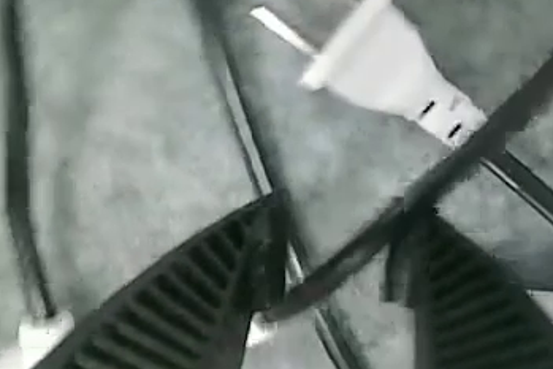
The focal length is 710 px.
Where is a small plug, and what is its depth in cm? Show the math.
Pixel: (376, 65)
Opposite edges: (328, 89), (413, 25)
Span in the image = sqrt((413 - 328)^2 + (89 - 25)^2) = 106 px
True span ≈ 2.2 cm
Distance = focal length * true span / span in the image = 710 * 2.2 / 106 = 14.7 cm
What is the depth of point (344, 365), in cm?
16.5
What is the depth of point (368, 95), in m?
0.14
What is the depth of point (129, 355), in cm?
8.9
